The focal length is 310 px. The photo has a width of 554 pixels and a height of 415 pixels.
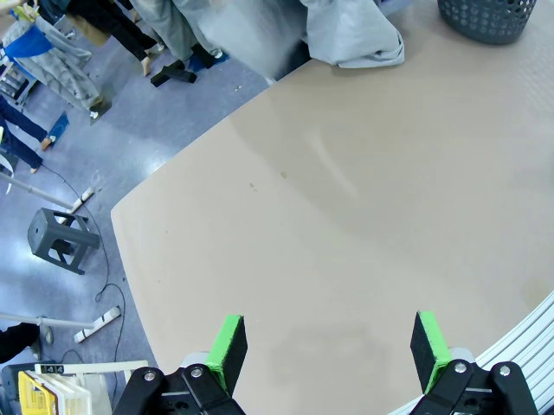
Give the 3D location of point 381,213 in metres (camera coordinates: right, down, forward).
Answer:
(0.155, 0.004, 0.443)

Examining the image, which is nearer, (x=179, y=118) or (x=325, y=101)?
(x=325, y=101)

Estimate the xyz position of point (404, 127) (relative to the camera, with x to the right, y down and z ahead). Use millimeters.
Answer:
(208, -136, 465)

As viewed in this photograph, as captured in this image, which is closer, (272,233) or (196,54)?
(272,233)

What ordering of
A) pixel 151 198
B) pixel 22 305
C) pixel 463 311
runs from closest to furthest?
pixel 463 311
pixel 151 198
pixel 22 305

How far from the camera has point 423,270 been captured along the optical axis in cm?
39.9

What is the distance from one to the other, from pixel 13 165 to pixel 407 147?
4143 mm

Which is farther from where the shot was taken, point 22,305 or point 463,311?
point 22,305

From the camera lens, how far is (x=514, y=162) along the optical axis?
383mm

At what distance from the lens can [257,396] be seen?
42.7 centimetres

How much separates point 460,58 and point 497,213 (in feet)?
0.984

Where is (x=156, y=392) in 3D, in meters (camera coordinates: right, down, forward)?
(-0.037, 0.056, 0.081)

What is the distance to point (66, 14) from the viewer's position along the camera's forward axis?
1544 mm

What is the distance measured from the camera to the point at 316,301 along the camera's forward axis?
441mm

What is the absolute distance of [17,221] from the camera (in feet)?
8.156

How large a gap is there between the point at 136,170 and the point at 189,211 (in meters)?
1.587

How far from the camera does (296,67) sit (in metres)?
0.592

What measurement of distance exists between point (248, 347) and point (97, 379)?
56.84 inches

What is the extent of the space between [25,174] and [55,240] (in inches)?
66.55

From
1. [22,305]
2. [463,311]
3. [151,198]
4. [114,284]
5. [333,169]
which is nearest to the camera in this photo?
[463,311]

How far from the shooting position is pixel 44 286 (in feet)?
6.678

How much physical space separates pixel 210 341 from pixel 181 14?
6.704ft

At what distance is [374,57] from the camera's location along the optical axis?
1.611 ft
